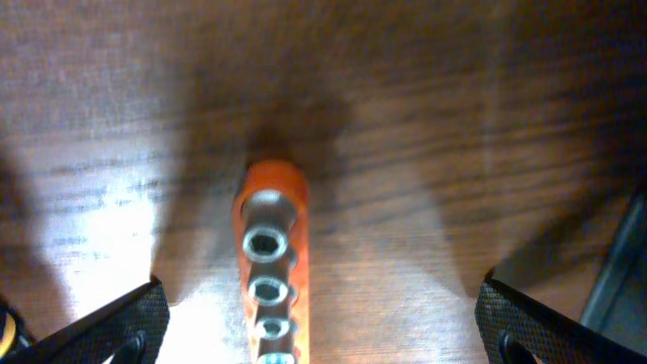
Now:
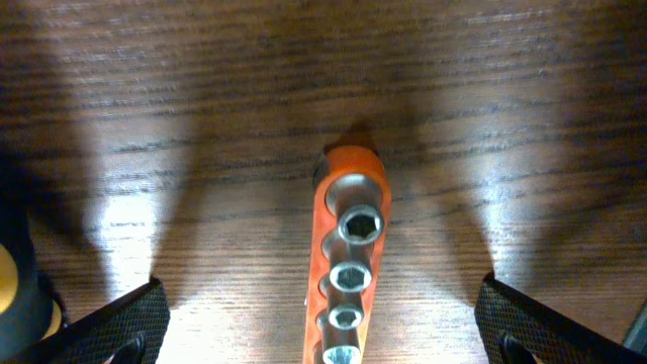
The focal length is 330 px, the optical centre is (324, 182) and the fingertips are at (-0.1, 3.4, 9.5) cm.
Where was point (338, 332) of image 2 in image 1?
[269, 340]
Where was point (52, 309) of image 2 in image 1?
[5, 324]
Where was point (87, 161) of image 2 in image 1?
[19, 183]
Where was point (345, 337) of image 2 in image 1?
[277, 344]
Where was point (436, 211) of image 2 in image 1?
[365, 220]
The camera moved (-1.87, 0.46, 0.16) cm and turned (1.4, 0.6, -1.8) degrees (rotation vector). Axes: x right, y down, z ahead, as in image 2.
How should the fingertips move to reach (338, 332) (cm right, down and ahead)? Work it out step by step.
Same point in image 1: (269, 340)
Lens distortion: small
With the camera's turn undone = (269, 340) rotated by (-1.4, -0.6, 1.8) degrees = (260, 348)
Parallax in x = 260 - 338 = -78 px
Pixels from centre = 260 - 324 = -64 px
Depth = (focal length · move right - pixels from centre · move ahead) / parallax = (330 · (-1.87) - (-64) · 0.16) / (-78) = (-617.1 - (-10.24)) / (-78) = -606.86 / (-78) = 7.8 cm
Right of the camera = (x - centre x) · depth / focal length = (338 - 324) · 7.8 / 330 = 0.3 cm
Down from the camera = (y - centre y) · depth / focal length = (332 - 182) · 7.8 / 330 = 3.5 cm
From the fingertips = (right, down, depth) - fingertips = (0.3, 3.5, 7.8) - (-0.1, 3.4, 9.5) = (0.4, 0.1, -1.7) cm
Would closing now pinch that exact spot? yes
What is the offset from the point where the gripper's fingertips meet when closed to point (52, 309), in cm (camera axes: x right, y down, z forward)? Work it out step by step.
Same point in image 1: (5, 324)
Lens distortion: small
With the camera's turn undone = (5, 324) rotated by (-1.4, -0.6, 1.8) degrees = (-10, 325)
Parallax in x = -10 - 52 = -62 px
Pixels from centre = -10 - 324 = -334 px
Depth = (focal length · move right - pixels from centre · move ahead) / parallax = (330 · (-1.87) - (-334) · 0.16) / (-62) = (-617.1 - (-53.44)) / (-62) = -563.66 / (-62) = 9.1 cm
Right of the camera = (x - centre x) · depth / focal length = (52 - 324) · 9.1 / 330 = -7.5 cm
Down from the camera = (y - centre y) · depth / focal length = (309 - 182) · 9.1 / 330 = 3.5 cm
From the fingertips = (right, down, depth) - fingertips = (-7.5, 3.5, 9.1) - (-0.1, 3.4, 9.5) = (-7.4, 0.1, -0.4) cm
Would closing now pinch that exact spot? no
